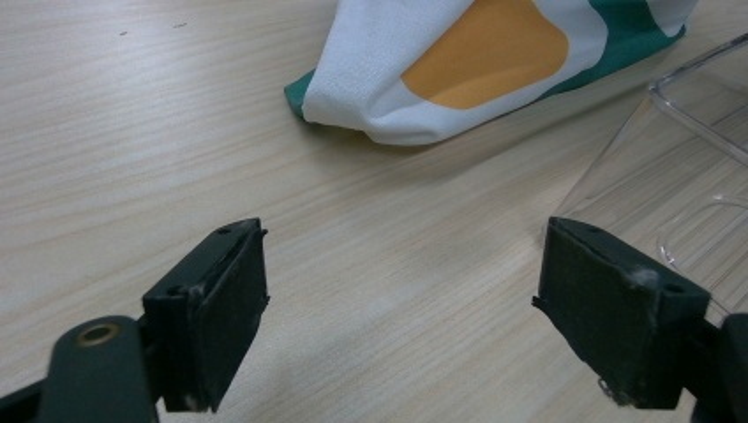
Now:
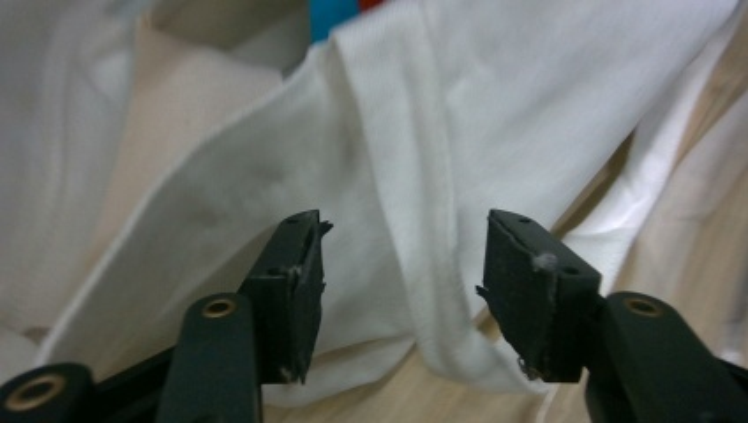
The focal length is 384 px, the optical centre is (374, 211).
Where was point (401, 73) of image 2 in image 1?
out of view
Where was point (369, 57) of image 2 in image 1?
out of view
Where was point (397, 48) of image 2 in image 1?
out of view
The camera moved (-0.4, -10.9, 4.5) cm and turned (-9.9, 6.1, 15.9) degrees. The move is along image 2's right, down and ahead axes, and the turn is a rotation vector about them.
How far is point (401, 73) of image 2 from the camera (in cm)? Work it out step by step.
Match in image 1: out of view, so can't triangulate
Depth by eye ~ 9.4 cm
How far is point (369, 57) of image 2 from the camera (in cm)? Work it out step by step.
Match in image 1: out of view, so can't triangulate
Depth by eye ~ 9.1 cm
